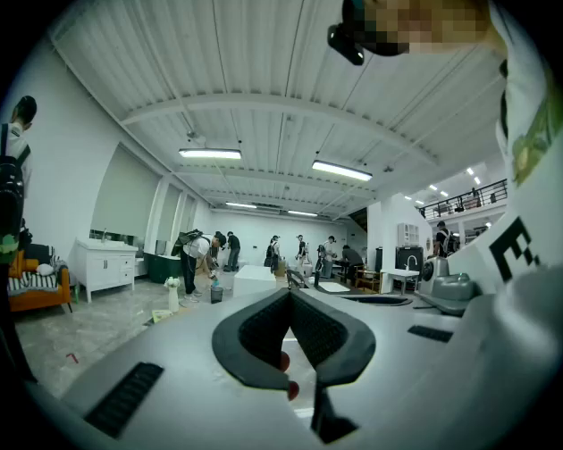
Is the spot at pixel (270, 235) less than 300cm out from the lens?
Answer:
No
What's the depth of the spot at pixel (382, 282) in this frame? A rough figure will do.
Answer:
The spot at pixel (382, 282) is at a depth of 245cm.
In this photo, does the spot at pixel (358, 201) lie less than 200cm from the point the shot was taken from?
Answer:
No
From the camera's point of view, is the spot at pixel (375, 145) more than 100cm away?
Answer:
Yes
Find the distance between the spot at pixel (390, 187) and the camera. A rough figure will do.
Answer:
The picture puts the spot at pixel (390, 187) at a depth of 272cm.
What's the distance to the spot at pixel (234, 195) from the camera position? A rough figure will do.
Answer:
From the viewpoint of this photo, the spot at pixel (234, 195) is 441cm away.
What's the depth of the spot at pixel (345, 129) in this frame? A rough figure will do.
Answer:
The z-distance from the camera to the spot at pixel (345, 129) is 160cm.
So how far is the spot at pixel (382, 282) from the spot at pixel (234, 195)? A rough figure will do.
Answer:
Going straight from the spot at pixel (382, 282) to the spot at pixel (234, 195) covers 492cm.
